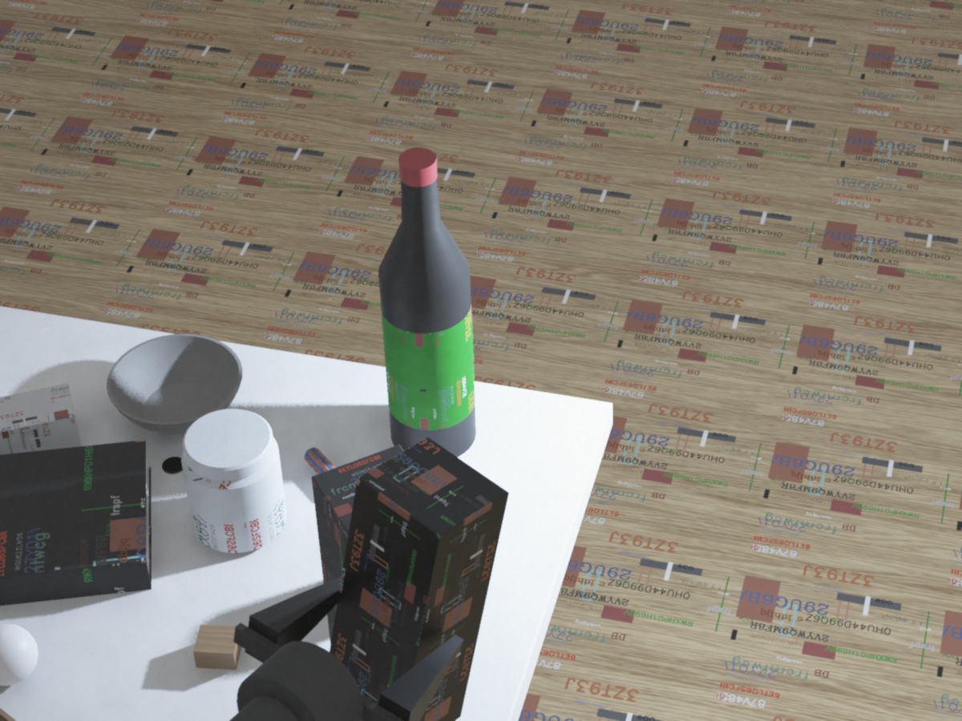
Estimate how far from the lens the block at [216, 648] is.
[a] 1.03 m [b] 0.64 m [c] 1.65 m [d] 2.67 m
[c]
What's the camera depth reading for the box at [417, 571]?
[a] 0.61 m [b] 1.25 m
[b]
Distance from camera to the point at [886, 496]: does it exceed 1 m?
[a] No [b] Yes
[b]
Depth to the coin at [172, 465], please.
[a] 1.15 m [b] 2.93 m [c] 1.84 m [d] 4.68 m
[c]
